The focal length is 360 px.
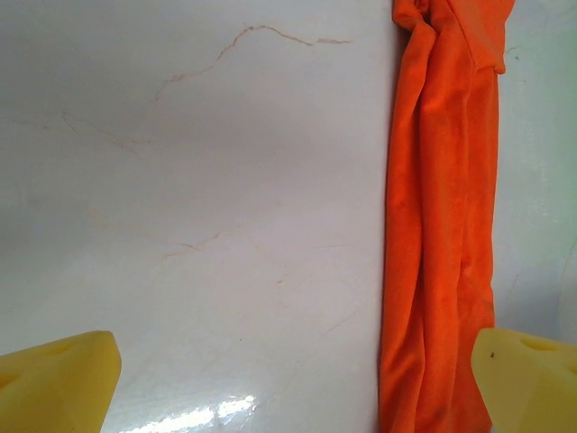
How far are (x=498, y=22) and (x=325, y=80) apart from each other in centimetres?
18.3

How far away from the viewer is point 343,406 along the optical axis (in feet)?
0.68

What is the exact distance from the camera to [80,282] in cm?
13.3

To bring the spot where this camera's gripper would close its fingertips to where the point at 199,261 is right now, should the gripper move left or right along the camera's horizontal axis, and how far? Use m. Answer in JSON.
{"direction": "left", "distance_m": 0.042}

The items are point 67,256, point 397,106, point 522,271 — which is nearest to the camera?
point 67,256

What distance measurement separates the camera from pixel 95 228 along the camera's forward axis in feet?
0.45

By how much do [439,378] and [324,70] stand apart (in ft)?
0.66

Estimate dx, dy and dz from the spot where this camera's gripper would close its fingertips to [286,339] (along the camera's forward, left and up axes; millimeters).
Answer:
(91, 3, -29)

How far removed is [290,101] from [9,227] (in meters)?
0.14

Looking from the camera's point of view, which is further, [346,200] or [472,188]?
[472,188]

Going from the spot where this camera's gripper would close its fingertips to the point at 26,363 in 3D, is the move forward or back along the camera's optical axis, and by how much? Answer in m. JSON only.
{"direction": "back", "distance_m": 0.020}

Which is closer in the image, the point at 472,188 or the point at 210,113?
the point at 210,113

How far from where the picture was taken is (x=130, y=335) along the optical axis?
142mm

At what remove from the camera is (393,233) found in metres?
0.23

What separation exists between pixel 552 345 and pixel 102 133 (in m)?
0.16

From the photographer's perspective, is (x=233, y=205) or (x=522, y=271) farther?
(x=522, y=271)

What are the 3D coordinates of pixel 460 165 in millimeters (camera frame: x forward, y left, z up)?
(243, -118, 35)

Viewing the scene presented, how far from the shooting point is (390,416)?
0.22 m

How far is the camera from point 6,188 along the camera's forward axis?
0.396 feet

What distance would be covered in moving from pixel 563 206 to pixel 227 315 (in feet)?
1.37

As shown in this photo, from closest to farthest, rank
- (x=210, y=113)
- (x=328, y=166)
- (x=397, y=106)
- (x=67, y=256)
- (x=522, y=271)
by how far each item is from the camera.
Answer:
(x=67, y=256) < (x=210, y=113) < (x=328, y=166) < (x=397, y=106) < (x=522, y=271)

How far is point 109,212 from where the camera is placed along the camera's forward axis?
139 millimetres

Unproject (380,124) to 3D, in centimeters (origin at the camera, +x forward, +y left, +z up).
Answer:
(22.8, -5.9, 5.9)

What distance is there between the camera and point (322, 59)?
202mm

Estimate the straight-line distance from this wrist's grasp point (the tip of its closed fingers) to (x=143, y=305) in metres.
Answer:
0.08

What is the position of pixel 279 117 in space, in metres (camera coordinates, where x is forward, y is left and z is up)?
(0.185, 0.005, 0.051)

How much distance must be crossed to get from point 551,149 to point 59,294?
1.517ft
